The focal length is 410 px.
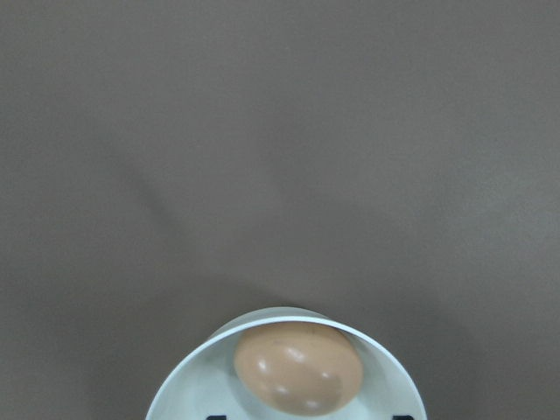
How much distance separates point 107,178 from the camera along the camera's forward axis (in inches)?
7.48

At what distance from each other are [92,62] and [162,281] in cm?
10.6

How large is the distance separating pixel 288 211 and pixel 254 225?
0.018m

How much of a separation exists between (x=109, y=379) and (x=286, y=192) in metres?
0.126

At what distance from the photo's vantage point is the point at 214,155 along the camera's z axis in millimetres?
193

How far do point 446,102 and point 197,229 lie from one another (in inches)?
5.40

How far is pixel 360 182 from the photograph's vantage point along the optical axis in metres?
0.201

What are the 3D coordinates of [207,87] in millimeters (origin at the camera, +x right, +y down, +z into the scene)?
(-34, -58, 190)

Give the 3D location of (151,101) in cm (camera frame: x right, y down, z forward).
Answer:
(-6.0, -5.2, 18.8)

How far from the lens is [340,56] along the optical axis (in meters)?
0.194

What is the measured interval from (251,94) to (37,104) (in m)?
0.097

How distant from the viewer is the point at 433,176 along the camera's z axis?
204mm

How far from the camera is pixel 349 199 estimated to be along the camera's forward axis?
0.201 metres

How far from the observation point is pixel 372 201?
20.2 cm

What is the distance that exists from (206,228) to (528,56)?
0.182m

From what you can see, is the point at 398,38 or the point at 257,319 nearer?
the point at 257,319

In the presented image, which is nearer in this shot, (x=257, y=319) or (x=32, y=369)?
(x=257, y=319)

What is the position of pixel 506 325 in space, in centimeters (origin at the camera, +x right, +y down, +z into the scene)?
(11.9, 6.0, 21.5)

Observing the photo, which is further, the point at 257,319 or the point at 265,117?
the point at 265,117

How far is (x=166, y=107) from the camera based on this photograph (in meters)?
0.189

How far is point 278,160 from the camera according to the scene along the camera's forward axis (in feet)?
0.644
